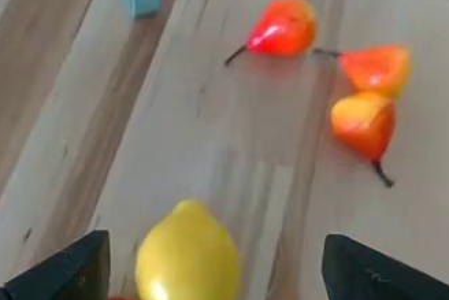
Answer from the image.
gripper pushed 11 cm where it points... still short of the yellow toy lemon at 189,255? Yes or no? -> no
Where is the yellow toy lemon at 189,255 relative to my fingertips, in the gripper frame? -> 0.5 cm to the left / 2.8 cm down / 5.2 cm forward
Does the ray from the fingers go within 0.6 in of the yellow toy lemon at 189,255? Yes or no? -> no
